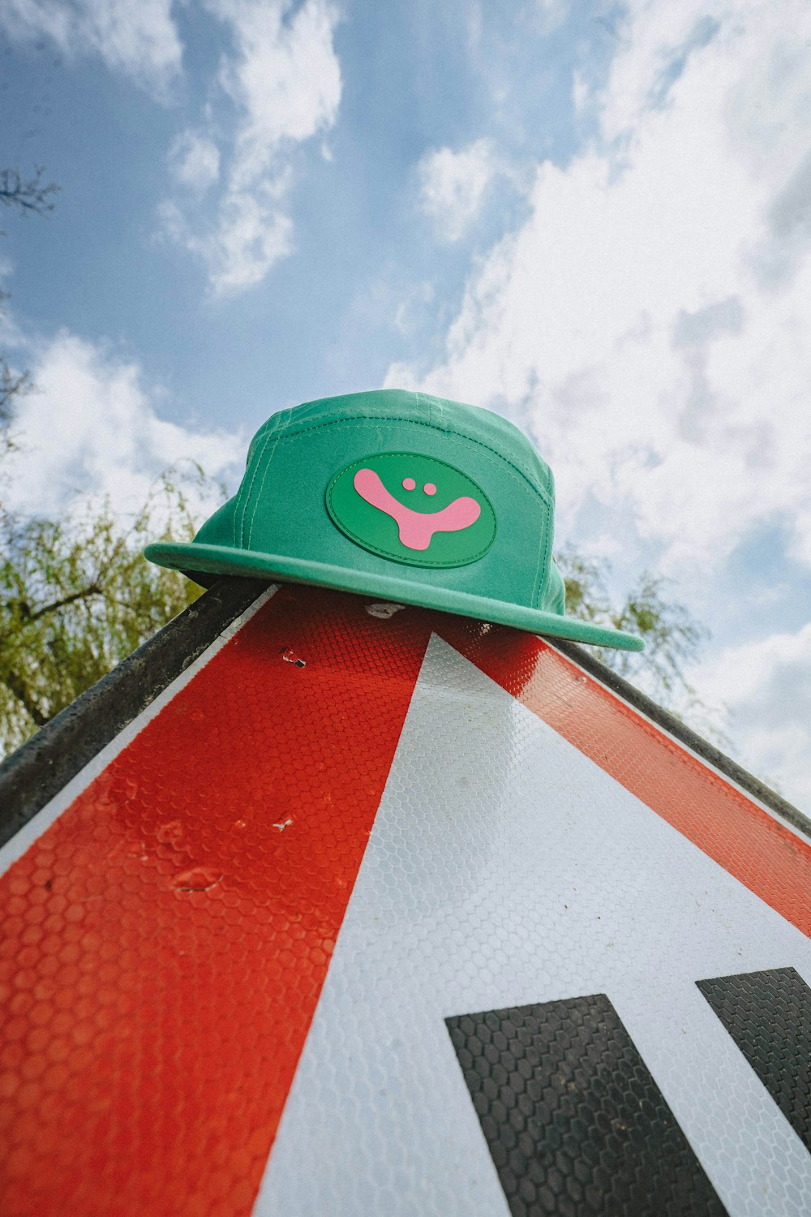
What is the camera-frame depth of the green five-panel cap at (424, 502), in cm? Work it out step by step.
Opposite edges: (145, 555), (625, 633)
Real size parallel to the image plane ≈ 21.7 cm
Size in pixels = √((625 - 145)² + (633 - 555)²) = 486 px
Focal length ≈ 590 px
Distance = focal length × real size / size in pixels = 590 × 21.7 / 486 = 26.3 cm
